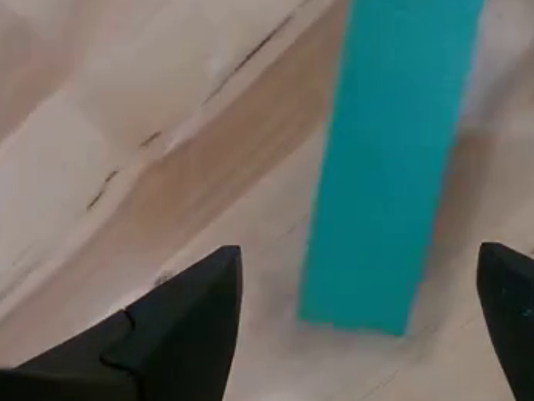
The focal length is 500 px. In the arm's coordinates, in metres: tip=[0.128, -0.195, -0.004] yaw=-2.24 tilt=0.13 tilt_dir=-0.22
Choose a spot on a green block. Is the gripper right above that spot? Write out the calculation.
Green block: at (391, 145)
Spot straight below the gripper: (365, 264)
Offset right in the picture: about 0.005 m
Offset up in the picture: about 0.027 m
Picture right, in the arm's axes = (cos(yaw), sin(yaw)) = (cos(-2.24), sin(-2.24)) = (-0.620, -0.784)
Picture up, in the arm's axes = (-sin(yaw), cos(yaw)) = (0.784, -0.620)
Move = offset right * picture right + offset up * picture up = 0.005 * (-0.620, -0.784) + 0.027 * (0.784, -0.620) = (0.018, -0.021) m
New position = tip + move = (0.128, -0.195) + (0.018, -0.021) = (0.146, -0.216) m
Length of the move = sqrt(0.018^2 + (-0.021)^2) = 0.028 m
Lined up (within 0.02 m)? 0.028 >= 0.02, so no
